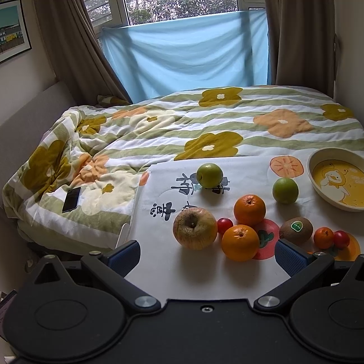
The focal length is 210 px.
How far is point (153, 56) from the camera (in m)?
1.36
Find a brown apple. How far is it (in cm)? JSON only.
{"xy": [195, 228], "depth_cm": 32.7}
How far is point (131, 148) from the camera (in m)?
0.98
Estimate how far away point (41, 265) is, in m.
0.07
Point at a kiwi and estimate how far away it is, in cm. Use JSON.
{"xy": [296, 231], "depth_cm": 31.6}
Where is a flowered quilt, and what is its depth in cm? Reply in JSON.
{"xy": [182, 122], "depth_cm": 107.6}
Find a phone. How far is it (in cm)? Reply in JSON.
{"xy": [71, 199], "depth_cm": 77.3}
